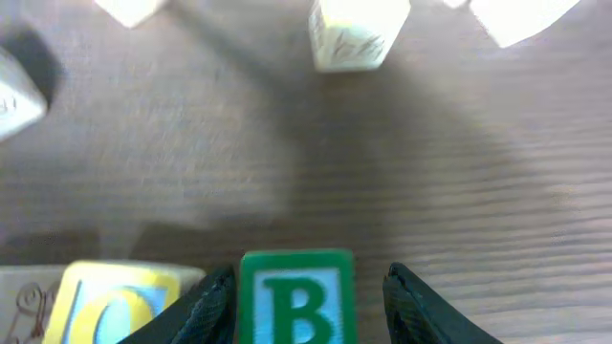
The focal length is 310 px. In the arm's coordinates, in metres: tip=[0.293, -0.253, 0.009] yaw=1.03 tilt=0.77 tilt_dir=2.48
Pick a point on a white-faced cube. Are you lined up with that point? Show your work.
White-faced cube: at (22, 99)
Spot straight below the gripper: (305, 282)
Offset right in the picture ≈ -0.102 m
Offset up in the picture ≈ 0.060 m
Picture right, in the arm's axes = (cos(yaw), sin(yaw)) = (cos(1.03), sin(1.03)) = (0.515, 0.857)
Picture up, in the arm's axes = (-sin(yaw), cos(yaw)) = (-0.857, 0.515)
Move = offset right × picture right + offset up × picture up = -0.102 × (0.515, 0.857) + 0.060 × (-0.857, 0.515) = (-0.104, -0.057) m
Target = tip + move = (0.293, -0.253) + (-0.104, -0.057) = (0.189, -0.310) m
Length of the move = √((-0.104)² + (-0.057)²) = 0.119 m
Lined up (within 0.02 m)? 0.119 ≥ 0.02, so no
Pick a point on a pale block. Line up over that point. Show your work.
Pale block: at (135, 15)
Spot straight below the gripper: (305, 282)
Offset right in the picture ≈ -0.074 m
Offset up in the picture ≈ 0.107 m
Picture right, in the arm's axes = (cos(yaw), sin(yaw)) = (cos(1.03), sin(1.03)) = (0.515, 0.857)
Picture up, in the arm's axes = (-sin(yaw), cos(yaw)) = (-0.857, 0.515)
Move = offset right × picture right + offset up × picture up = -0.074 × (0.515, 0.857) + 0.107 × (-0.857, 0.515) = (-0.130, -0.008) m
Target = tip + move = (0.293, -0.253) + (-0.130, -0.008) = (0.163, -0.261) m
Length of the move = √((-0.130)² + (-0.008)²) = 0.130 m
Lined up before the move (within 0.02 m)? 0.130 ≥ 0.02, so no
